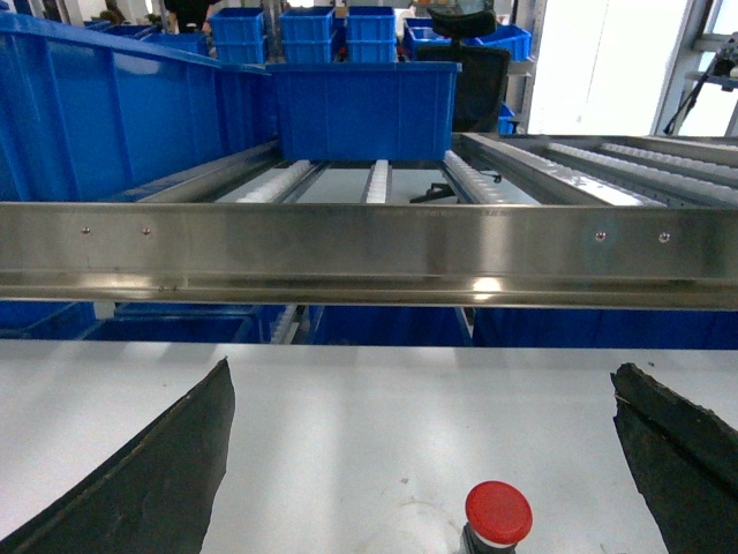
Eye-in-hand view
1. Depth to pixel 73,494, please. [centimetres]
6.8 cm
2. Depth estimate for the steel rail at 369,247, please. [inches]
16.2 in
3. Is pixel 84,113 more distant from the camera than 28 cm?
Yes
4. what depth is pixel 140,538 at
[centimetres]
6.8 cm
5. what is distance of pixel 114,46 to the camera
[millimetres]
474 mm
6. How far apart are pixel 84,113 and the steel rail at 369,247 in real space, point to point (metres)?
0.314 m
